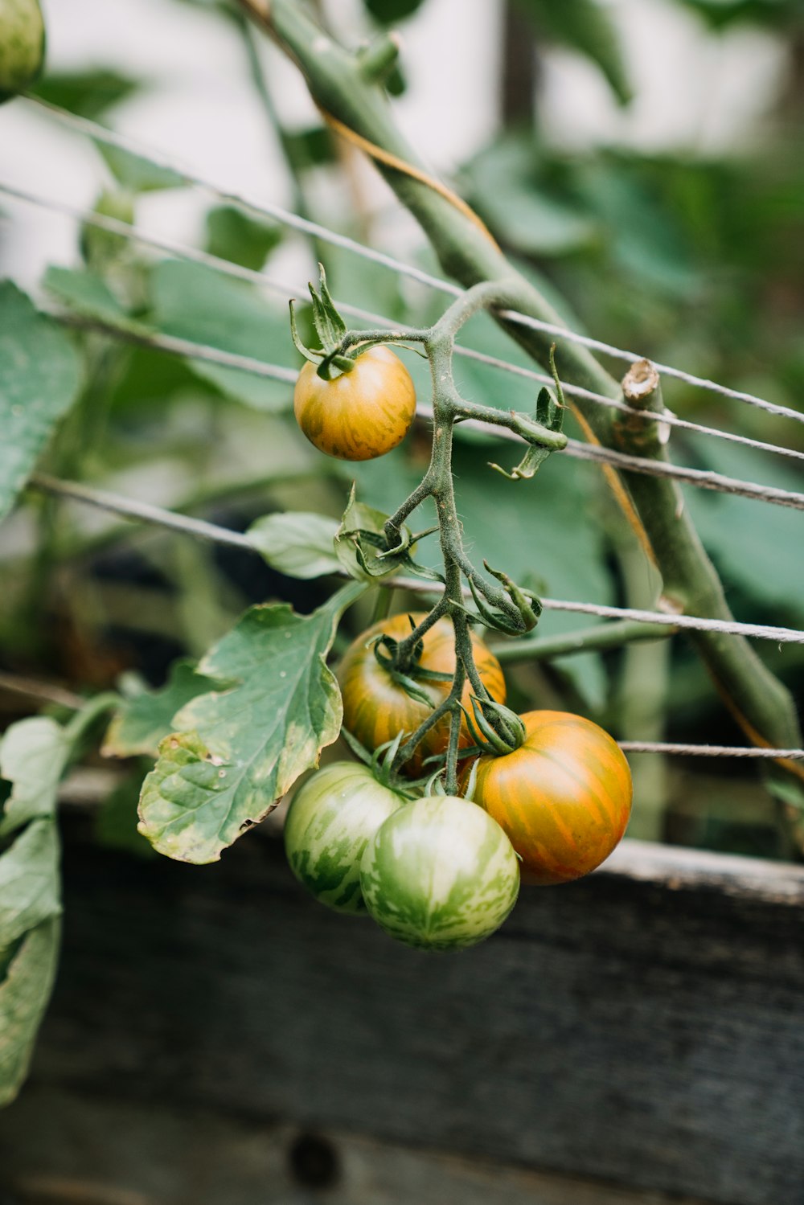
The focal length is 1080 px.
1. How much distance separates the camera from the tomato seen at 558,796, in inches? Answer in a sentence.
The tomato seen at 558,796 sits 11.1 inches from the camera.
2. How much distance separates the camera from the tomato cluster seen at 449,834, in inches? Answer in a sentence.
The tomato cluster seen at 449,834 sits 10.4 inches from the camera.
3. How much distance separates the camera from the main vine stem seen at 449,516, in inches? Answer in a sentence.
The main vine stem seen at 449,516 sits 10.5 inches from the camera.
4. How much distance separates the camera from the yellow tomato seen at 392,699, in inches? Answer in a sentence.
The yellow tomato seen at 392,699 sits 12.2 inches from the camera.
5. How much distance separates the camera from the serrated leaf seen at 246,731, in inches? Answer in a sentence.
The serrated leaf seen at 246,731 sits 12.8 inches from the camera.
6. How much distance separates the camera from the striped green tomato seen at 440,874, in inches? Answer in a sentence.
The striped green tomato seen at 440,874 sits 10.3 inches from the camera.
